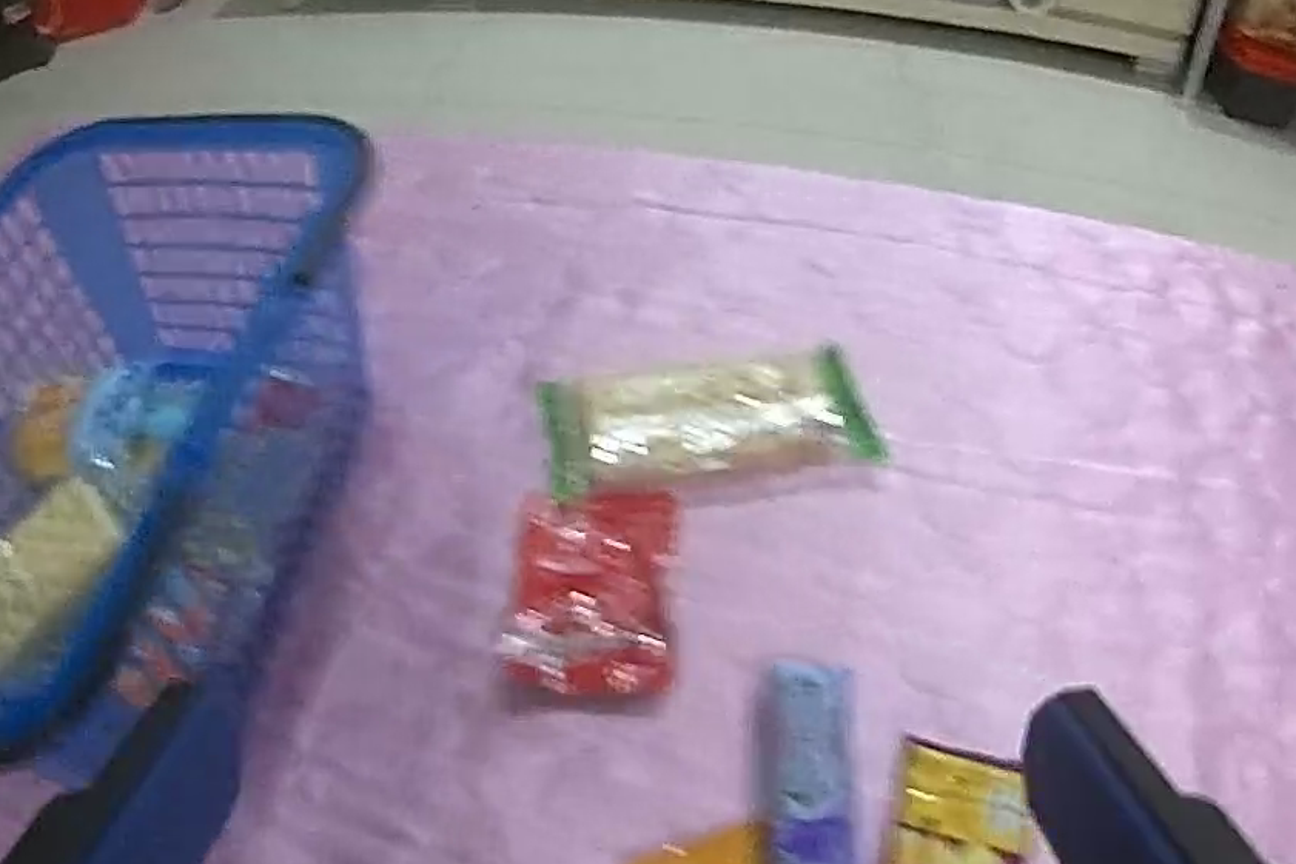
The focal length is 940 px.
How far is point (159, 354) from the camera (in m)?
0.411
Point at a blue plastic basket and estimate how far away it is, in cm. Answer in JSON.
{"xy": [316, 236], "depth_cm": 28.1}
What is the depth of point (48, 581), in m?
0.279
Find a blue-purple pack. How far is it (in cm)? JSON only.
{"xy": [809, 769], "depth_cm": 27.5}
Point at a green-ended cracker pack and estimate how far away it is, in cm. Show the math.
Pixel: (712, 424)
Opposite edges: (546, 443), (864, 402)
Apparent span = sqrt((864 - 546)^2 + (443 - 402)^2) = 321 px
Real span ≈ 13.1 cm
Distance from the camera = focal length * real span / apparent span = 940 * 13.1 / 321 = 38.4 cm
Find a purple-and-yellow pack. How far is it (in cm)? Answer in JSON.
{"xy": [951, 844], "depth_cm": 26.7}
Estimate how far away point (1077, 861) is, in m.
0.084
